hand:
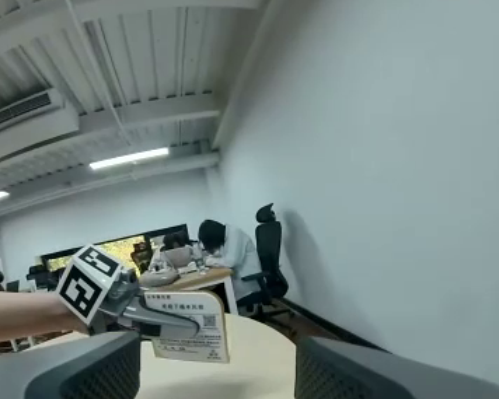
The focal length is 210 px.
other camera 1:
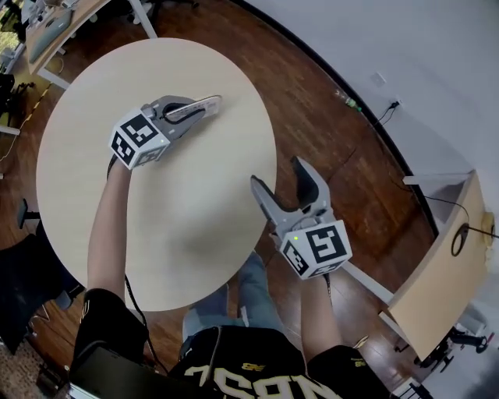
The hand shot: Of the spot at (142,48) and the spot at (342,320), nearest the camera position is the spot at (342,320).
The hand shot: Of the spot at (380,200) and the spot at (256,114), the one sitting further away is the spot at (256,114).
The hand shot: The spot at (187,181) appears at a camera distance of 14.0 feet.
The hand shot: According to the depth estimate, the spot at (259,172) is 7.9 feet from the camera.
